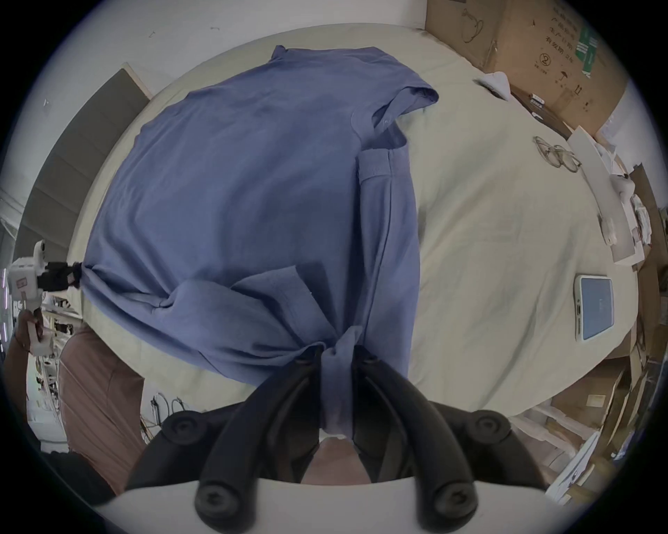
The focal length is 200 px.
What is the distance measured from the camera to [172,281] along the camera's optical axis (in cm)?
13.7

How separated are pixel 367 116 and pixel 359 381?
0.703 feet

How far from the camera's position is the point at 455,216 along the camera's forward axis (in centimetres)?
13.0

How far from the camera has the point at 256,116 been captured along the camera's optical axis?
0.166 metres

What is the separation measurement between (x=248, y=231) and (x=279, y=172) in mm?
56

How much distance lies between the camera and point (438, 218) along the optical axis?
0.131 meters

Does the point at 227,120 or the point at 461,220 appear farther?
the point at 227,120

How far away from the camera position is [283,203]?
0.475 feet

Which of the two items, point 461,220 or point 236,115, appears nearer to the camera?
point 461,220

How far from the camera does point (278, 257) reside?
0.446ft

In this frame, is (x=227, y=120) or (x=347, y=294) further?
(x=227, y=120)

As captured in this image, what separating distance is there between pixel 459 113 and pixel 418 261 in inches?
8.49

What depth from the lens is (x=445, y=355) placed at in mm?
109

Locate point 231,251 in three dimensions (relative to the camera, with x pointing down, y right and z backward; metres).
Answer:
(-0.012, -0.079, -0.140)

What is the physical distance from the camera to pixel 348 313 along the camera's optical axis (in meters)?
0.124

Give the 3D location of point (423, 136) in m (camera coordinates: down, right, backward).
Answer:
(-0.128, 0.087, -0.152)

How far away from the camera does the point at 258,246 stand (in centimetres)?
13.9

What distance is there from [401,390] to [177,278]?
184 millimetres

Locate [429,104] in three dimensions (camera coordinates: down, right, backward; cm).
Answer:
(-19.4, 11.3, -16.4)

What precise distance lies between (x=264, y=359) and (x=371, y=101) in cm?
25.3

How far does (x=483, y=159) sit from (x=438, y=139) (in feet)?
0.169
